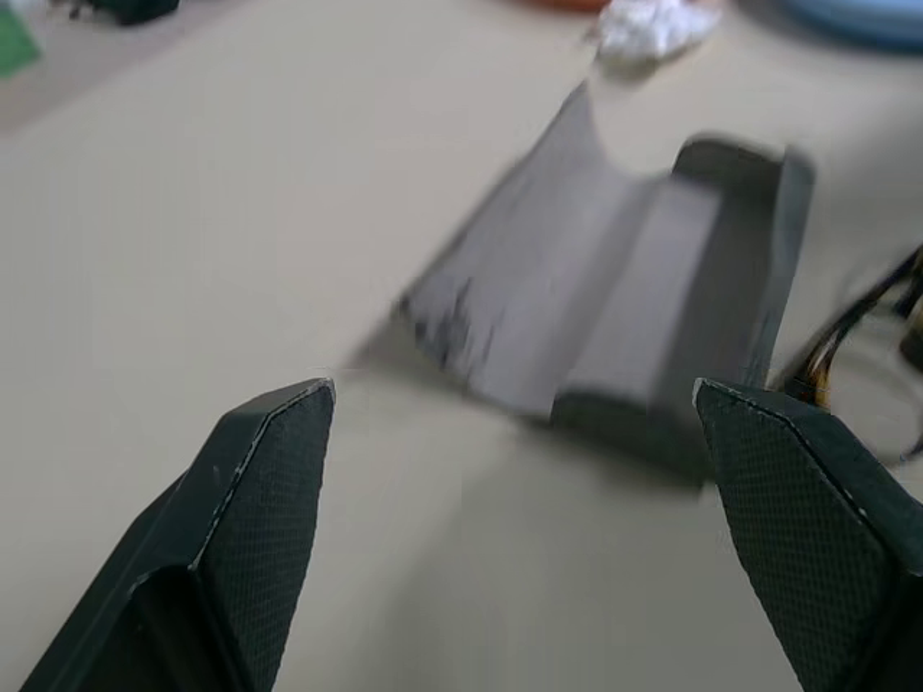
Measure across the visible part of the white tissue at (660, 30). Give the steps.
Actual span ≈ 7.0 cm
Opposite edges: (597, 30), (711, 30)
Apparent span = 711 − 597 = 114 px
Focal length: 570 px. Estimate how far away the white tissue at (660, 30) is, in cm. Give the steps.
Distance from the camera = focal length × actual span / apparent span = 570 × 7.0 / 114 = 35.0 cm
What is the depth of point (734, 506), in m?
0.09
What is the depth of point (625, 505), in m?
0.17
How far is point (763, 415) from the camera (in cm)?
7.9
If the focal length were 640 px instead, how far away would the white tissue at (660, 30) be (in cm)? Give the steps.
Distance from the camera = focal length × actual span / apparent span = 640 × 7.0 / 114 = 39.3 cm
